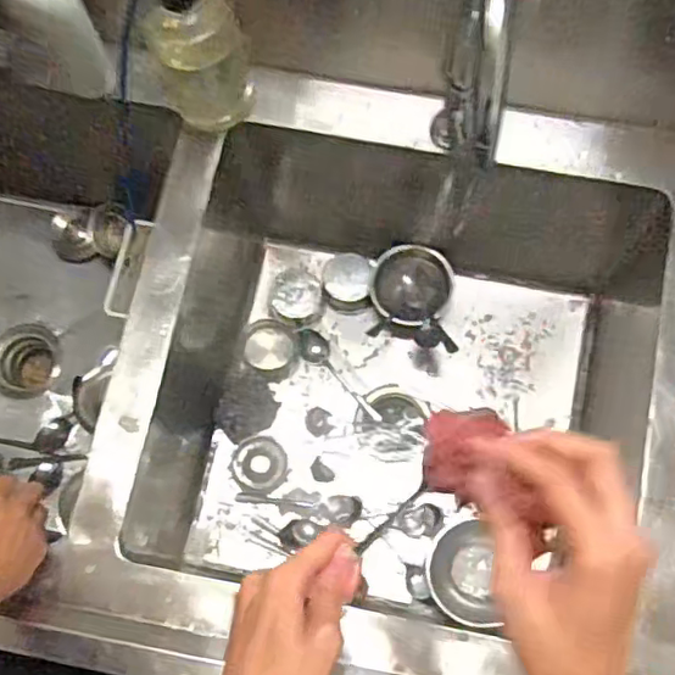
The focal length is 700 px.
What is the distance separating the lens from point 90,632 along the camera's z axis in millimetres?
652

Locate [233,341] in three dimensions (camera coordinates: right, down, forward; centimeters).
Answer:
(-14.8, 1.2, 101.7)

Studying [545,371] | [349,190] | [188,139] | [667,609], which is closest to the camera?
[667,609]

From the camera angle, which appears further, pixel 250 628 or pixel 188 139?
pixel 188 139

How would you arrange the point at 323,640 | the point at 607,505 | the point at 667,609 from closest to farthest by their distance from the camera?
the point at 607,505 < the point at 323,640 < the point at 667,609

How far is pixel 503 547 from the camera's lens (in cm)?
34.7

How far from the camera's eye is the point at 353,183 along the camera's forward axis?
1126 millimetres

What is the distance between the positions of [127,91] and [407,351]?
49.0cm

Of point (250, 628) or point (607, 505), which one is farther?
point (250, 628)

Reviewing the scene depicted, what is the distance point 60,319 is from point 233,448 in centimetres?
35.8

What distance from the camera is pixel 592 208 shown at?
0.976m

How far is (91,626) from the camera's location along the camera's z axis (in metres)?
0.655

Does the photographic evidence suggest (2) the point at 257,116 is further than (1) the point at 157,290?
Yes

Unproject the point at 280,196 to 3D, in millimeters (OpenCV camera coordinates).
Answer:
(-89, -216, 1165)

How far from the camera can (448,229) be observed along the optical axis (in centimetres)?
108.2

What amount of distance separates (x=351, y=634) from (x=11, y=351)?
66.1 centimetres

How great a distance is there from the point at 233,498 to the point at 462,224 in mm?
524

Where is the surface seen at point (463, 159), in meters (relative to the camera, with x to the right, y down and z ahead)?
(0.182, -0.247, 1.048)

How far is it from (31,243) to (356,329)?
55.6 centimetres

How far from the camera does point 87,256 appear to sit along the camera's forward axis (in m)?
1.117

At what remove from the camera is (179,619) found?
66.7 centimetres

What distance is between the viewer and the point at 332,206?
3.778 feet

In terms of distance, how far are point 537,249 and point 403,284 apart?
19.8 cm
